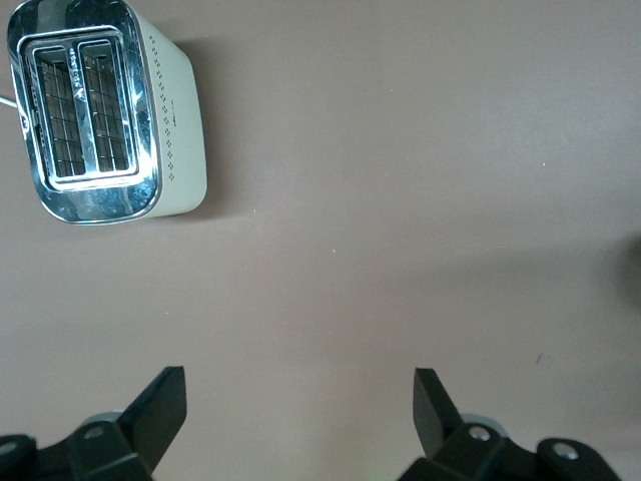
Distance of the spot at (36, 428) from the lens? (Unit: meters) Around 0.676 m.
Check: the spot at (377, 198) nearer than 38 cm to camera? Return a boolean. False
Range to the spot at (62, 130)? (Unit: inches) Around 18.0 in.
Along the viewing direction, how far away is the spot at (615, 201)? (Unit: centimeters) Around 57.6 cm.
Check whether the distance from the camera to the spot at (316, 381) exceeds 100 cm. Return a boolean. False
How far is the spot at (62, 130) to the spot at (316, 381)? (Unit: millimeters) Around 502 mm.
